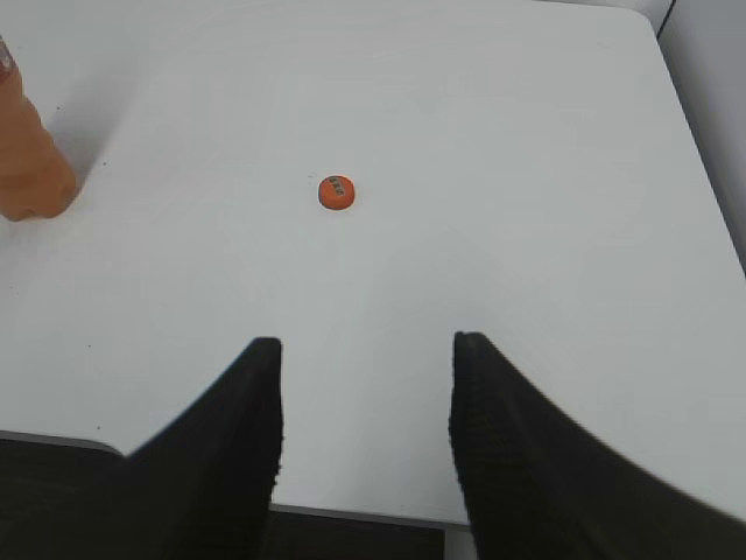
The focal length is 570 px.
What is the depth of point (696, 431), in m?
0.364
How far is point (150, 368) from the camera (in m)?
0.376
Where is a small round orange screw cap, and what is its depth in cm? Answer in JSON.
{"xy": [335, 189], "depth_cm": 46.1}
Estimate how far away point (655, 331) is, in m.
0.406
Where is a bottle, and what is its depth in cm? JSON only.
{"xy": [37, 180], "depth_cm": 42.6}
